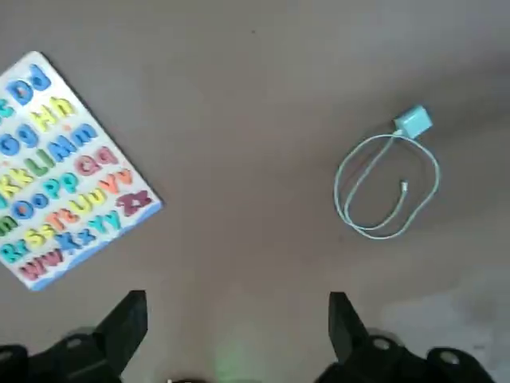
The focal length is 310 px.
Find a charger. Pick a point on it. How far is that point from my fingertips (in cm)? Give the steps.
Where the fingertips would meet: pixel (240, 296), depth ≈ 15.6 cm
Charger: pixel (413, 122), depth ≈ 51.4 cm
Ahead = object depth − fingertip depth = 51.4 − 15.6 = 35.8 cm
Right of the fingertips ≈ 27.2 cm
Down from the fingertips ≈ -17.4 cm
Total distance = √(ahead² + right² + down²) = √(35.8² + 27.2² + (-17.4)²) = 48.2 cm
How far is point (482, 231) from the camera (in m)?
0.62
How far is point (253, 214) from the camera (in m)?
0.57
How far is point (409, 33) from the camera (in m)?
0.50
